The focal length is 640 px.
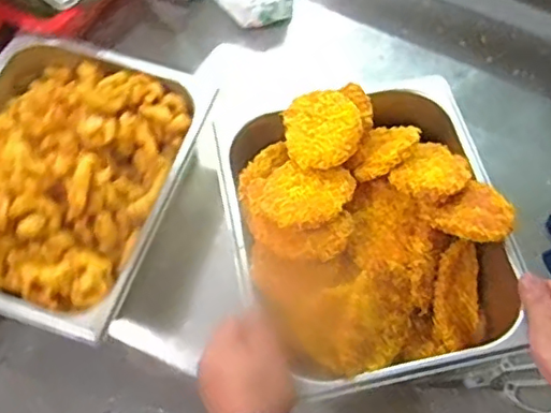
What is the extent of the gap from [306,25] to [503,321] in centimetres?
49.0

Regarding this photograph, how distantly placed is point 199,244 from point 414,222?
0.30 metres

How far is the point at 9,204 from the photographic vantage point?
0.67 m

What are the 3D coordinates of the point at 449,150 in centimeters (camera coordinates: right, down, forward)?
(18.4, -5.7, 66.8)

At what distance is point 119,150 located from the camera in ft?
2.44

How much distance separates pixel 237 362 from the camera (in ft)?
1.72

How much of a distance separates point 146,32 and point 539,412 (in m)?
0.70

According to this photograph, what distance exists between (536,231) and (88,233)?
0.54 m

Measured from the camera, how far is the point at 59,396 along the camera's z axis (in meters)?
1.49

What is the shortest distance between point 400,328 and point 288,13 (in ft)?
1.65

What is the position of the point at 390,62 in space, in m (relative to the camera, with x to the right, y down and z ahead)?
(0.160, -0.197, 0.889)

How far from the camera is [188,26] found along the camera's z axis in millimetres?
899

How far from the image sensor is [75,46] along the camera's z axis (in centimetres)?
77.1

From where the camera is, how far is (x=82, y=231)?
27.64 inches

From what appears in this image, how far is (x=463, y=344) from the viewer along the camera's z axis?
61.9cm

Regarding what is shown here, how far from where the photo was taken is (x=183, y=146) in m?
0.74

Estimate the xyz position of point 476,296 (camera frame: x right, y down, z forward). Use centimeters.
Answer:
(20.7, 9.4, 64.0)
